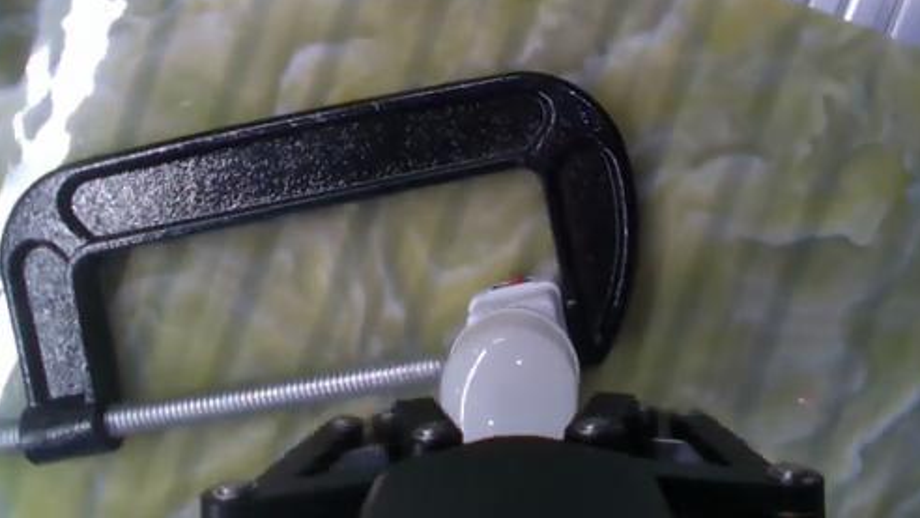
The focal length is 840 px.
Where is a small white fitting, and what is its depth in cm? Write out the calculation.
Pixel: (509, 378)
Opposite edges: (448, 363), (577, 358)
Size in pixels = sqrt((577 - 448)^2 + (363 - 358)^2) = 129 px
Physical size: about 4.9 cm
Depth = focal length * physical size / size in pixels = 840 * 4.9 / 129 = 31.9 cm
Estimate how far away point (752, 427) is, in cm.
39.9
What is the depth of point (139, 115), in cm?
40.6
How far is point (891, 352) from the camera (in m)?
0.40
